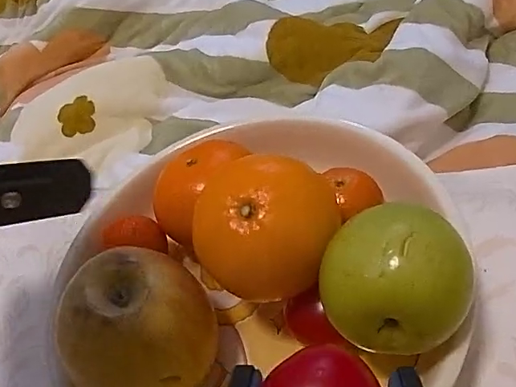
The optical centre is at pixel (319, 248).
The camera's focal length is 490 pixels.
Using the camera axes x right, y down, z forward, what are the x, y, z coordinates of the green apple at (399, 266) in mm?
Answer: (24, 2, 155)
